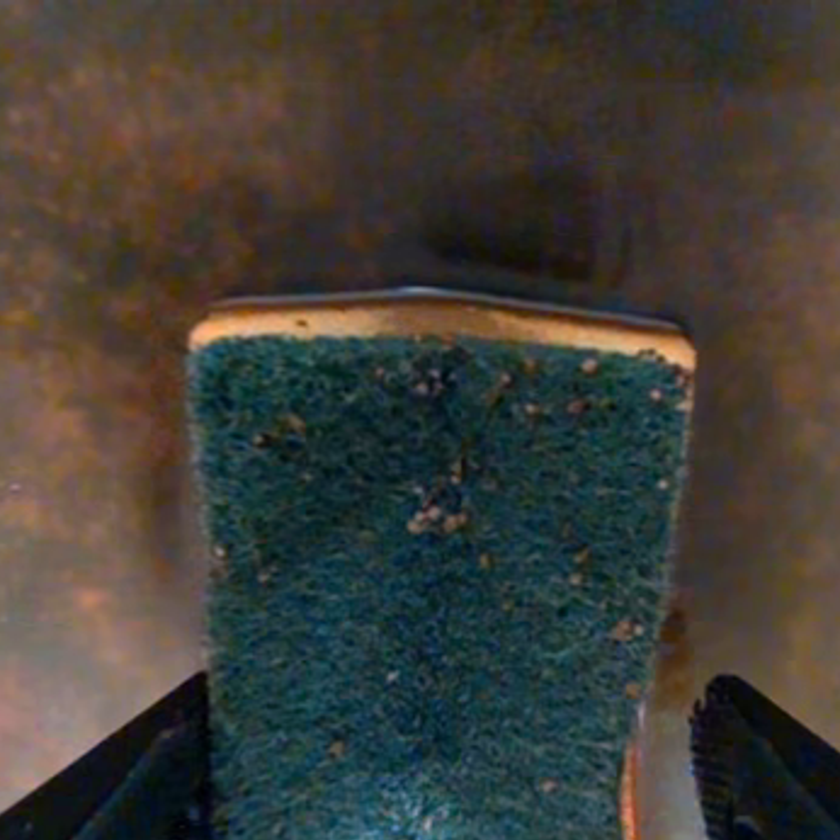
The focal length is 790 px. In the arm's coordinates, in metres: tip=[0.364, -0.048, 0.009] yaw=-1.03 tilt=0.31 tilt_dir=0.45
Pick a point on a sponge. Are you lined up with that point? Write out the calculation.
Sponge: at (440, 559)
Spot straight below the gripper: (460, 717)
Error right in the picture: about -0.003 m
Error up in the picture: about 0.025 m
Picture right, in the arm's axes = (cos(yaw), sin(yaw)) = (cos(-1.03), sin(-1.03)) = (0.515, -0.857)
Picture up, in the arm's axes = (-sin(yaw), cos(yaw)) = (0.857, 0.515)
Move = error right * picture right + error up * picture up = -0.003 * (0.515, -0.857) + 0.025 * (0.857, 0.515) = (0.020, 0.015) m
Goal = tip + move = (0.364, -0.048) + (0.020, 0.015) = (0.384, -0.033) m
Distance to move = sqrt(0.020^2 + 0.015^2) = 0.025 m
Lined up (within 0.02 m)? 0.025 >= 0.02, so no
